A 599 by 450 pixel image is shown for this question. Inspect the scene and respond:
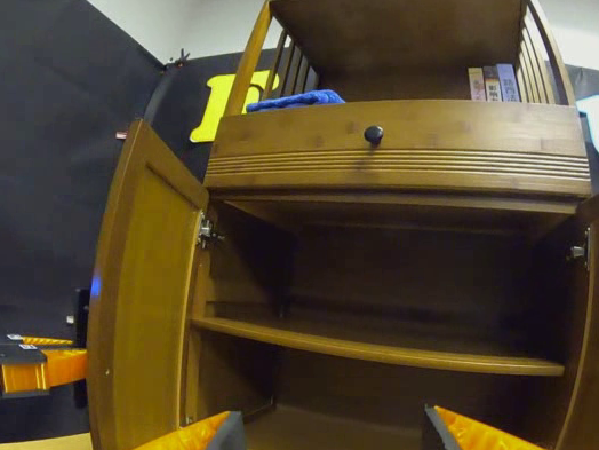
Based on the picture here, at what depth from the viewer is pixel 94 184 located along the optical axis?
3.364 feet

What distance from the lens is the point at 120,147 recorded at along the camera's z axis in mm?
1129

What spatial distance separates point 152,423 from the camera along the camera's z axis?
37.9cm

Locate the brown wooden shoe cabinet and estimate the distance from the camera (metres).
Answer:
[396, 160], 0.459 metres

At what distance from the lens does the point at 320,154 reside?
0.507 metres

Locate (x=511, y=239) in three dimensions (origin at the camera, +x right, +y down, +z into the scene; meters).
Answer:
(0.442, 0.029, 0.673)

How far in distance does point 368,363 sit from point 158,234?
53.9 cm

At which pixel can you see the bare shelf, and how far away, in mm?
(384, 349), 437 mm

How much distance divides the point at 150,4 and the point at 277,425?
2294 mm

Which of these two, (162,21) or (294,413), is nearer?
(294,413)

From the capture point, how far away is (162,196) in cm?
42.9

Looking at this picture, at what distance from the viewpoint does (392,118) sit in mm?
481

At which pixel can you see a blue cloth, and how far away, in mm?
(298, 101), 602 mm

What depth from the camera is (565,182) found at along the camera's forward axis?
35.9 centimetres

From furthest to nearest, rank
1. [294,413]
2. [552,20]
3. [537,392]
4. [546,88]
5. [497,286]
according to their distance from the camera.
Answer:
[552,20] > [294,413] > [497,286] > [546,88] > [537,392]

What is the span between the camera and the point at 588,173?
13.75 inches

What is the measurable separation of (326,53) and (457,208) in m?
0.710

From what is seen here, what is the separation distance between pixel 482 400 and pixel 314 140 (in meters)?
0.659

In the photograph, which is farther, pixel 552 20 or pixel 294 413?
pixel 552 20

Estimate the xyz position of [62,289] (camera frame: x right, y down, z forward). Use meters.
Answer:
(-0.693, 0.194, 0.887)
